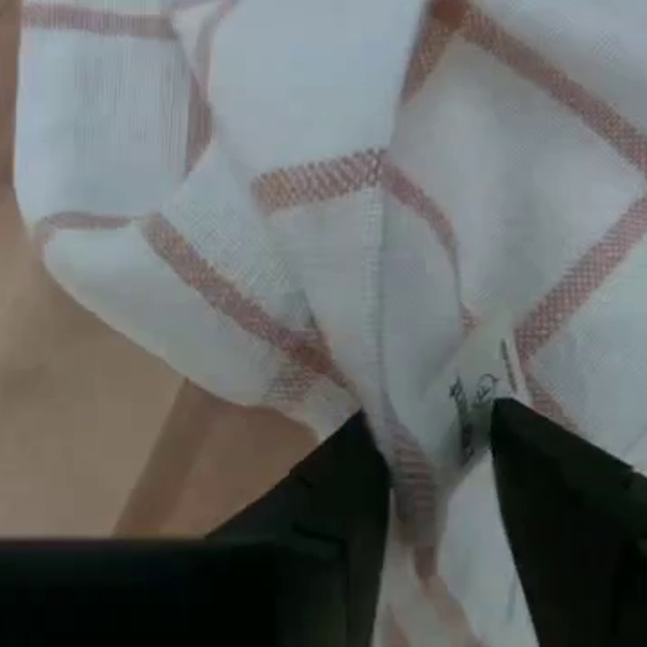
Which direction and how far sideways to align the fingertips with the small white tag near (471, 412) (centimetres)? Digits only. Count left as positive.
-0.4
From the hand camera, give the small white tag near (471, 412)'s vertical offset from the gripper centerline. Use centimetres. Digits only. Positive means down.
-0.3
